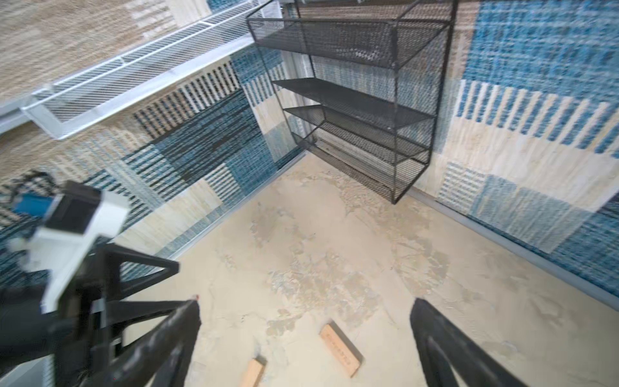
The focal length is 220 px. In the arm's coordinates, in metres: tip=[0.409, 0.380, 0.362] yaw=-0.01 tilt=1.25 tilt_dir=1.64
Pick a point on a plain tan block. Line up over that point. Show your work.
Plain tan block: pixel (254, 371)
Where the gripper would land: below the image
Error right in the image: about -0.171 m
Error up in the image: about 0.025 m
Image right, in the arm's axes = (cos(yaw), sin(yaw)) = (cos(-0.01), sin(-0.01)) = (1.000, -0.010)
Image up, in the arm's axes = (-sin(yaw), cos(yaw)) = (0.010, 1.000)
Move = error right * image right + error up * image up = -0.171 * (1.000, -0.010) + 0.025 * (0.010, 1.000) = (-0.171, 0.027) m
Target = tip + move = (0.409, 0.380) + (-0.171, 0.027) = (0.238, 0.407) m
Distance to move = sqrt((-0.171)^2 + 0.027^2) = 0.173 m
Lined up already (within 0.02 m)? 0.173 >= 0.02, so no
